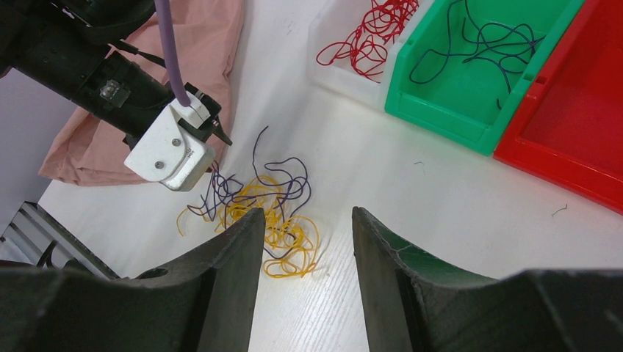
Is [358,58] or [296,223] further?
[358,58]

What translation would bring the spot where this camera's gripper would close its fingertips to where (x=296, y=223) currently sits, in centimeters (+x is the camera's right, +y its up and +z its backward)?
(-1.5, -3.9, -23.2)

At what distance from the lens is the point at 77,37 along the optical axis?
230 millimetres

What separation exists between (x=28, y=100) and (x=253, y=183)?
46.6 cm

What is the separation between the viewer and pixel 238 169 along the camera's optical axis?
0.442 meters

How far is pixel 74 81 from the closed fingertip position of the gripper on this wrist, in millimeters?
216

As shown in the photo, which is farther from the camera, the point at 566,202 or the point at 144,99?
the point at 566,202

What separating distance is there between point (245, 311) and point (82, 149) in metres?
0.602

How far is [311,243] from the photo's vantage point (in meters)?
0.367

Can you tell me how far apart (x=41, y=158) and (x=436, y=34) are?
710 mm

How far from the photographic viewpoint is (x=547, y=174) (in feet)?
0.912

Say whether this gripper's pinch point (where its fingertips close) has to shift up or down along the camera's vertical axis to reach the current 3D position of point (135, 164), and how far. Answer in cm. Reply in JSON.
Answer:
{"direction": "up", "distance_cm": 2.6}

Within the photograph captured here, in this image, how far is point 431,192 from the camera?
1.114 ft

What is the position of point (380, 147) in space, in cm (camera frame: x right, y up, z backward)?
(8.4, 3.6, -37.8)

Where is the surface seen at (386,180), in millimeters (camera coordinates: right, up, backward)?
(87, -3, -362)

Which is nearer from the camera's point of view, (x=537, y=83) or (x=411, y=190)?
(x=537, y=83)

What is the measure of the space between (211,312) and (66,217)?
2.033 ft

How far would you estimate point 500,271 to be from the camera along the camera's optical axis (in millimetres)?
293

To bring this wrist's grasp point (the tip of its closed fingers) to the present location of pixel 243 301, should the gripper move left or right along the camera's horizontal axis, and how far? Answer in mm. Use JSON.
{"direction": "left", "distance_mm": 20}

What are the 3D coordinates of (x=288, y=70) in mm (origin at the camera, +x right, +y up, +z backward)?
(-32, 159, -471)

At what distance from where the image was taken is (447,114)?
12.38 inches

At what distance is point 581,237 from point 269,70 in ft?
1.392

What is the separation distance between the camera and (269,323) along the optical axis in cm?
35.6

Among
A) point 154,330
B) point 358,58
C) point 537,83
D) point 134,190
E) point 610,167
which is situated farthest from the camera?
point 134,190

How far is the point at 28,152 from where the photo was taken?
58.3 centimetres

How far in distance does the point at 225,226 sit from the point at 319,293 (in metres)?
0.154

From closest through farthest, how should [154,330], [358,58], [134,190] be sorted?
[154,330]
[358,58]
[134,190]
